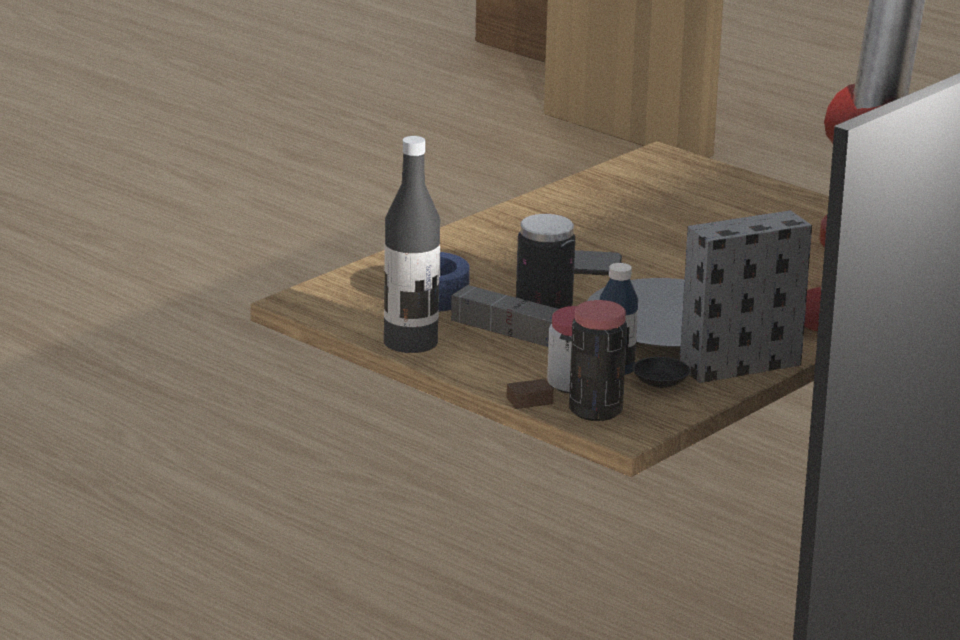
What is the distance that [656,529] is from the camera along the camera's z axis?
5.01 meters

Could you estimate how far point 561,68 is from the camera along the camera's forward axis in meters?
6.89

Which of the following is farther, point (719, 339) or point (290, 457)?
point (290, 457)

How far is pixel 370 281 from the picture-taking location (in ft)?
13.49

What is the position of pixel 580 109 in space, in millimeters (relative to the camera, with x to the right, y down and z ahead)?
(247, -518, 6887)

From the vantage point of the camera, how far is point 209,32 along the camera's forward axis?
7.50m

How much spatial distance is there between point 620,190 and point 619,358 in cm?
83.8

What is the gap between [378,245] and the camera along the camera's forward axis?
20.270ft

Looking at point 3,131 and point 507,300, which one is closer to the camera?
point 507,300

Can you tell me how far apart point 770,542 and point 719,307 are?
1274 millimetres

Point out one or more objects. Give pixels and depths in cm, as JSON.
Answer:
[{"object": "bowl", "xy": [661, 371], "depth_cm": 384.0}, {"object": "bottle", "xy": [412, 259], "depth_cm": 382.8}]

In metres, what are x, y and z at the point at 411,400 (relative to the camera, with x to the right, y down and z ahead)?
(-0.134, 0.157, 5.466)

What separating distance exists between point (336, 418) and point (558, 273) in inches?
58.11

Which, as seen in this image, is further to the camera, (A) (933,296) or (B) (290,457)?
(B) (290,457)

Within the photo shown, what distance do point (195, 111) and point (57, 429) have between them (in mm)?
1780

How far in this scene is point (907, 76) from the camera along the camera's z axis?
415.3 centimetres

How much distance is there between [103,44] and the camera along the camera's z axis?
7389 millimetres

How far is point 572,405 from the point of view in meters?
3.71
